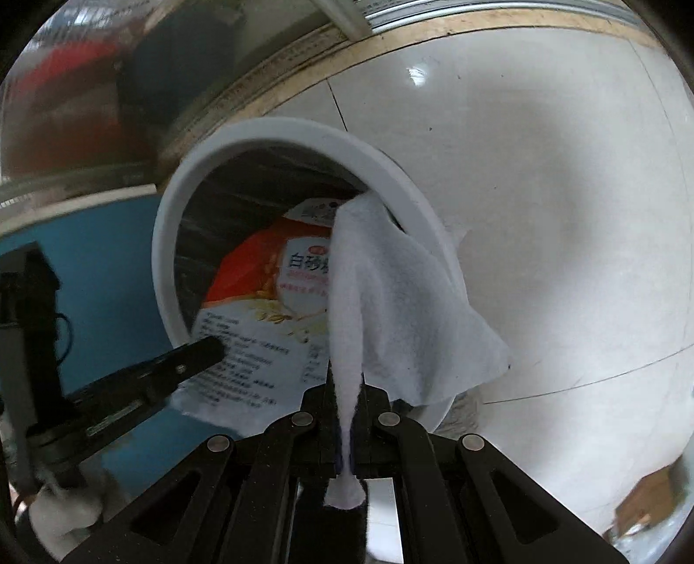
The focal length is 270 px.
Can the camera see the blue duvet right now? nope
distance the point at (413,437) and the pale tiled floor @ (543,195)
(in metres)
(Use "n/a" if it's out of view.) Best guess: 0.320 metres.
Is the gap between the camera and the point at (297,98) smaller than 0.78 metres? yep
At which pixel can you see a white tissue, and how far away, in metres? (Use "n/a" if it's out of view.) (390,305), 0.101 metres
